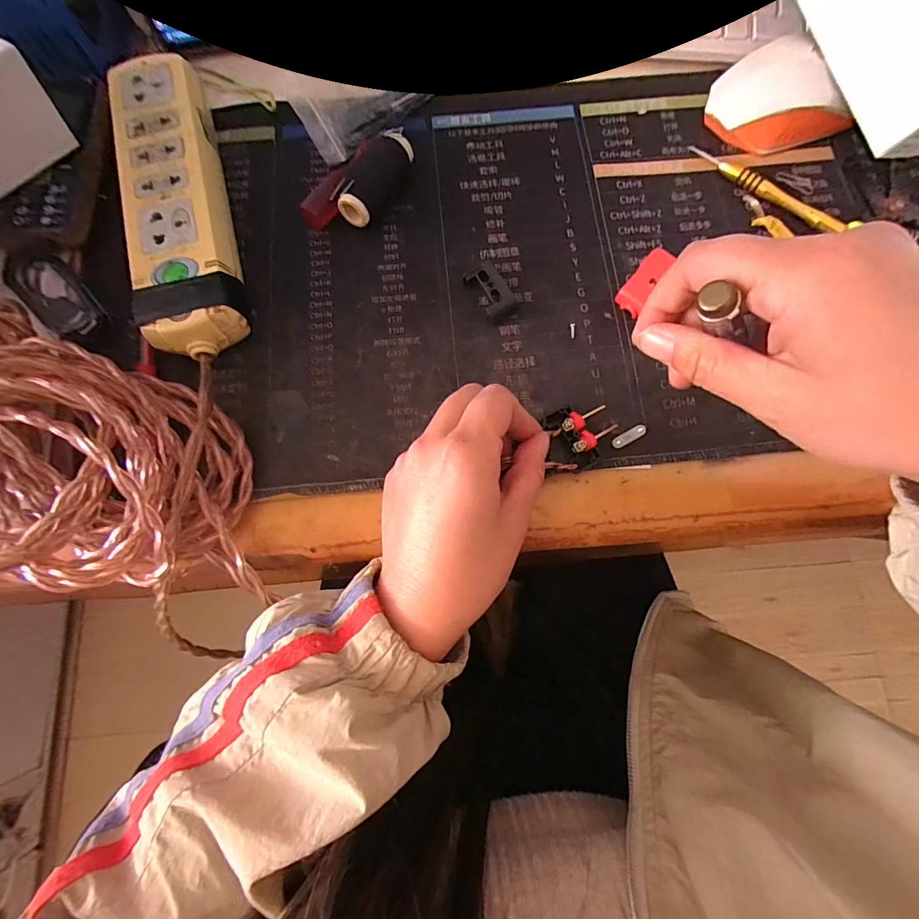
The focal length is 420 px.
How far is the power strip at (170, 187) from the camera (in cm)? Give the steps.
Endpoints: (155, 54), (197, 359)
Actual span ≈ 19.8 cm
Apparent span = √((197 - 155)² + (359 - 54)²) = 308 px
Depth = focal length · actual span / apparent span = 420 · 19.8 / 308 = 27.0 cm
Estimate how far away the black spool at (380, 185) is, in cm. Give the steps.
Endpoints: (400, 131), (348, 224)
Actual span ≈ 7.0 cm
Apparent span = √((400 - 348)² + (224 - 131)²) = 107 px
Depth = focal length · actual span / apparent span = 420 · 7.0 / 107 = 27.5 cm
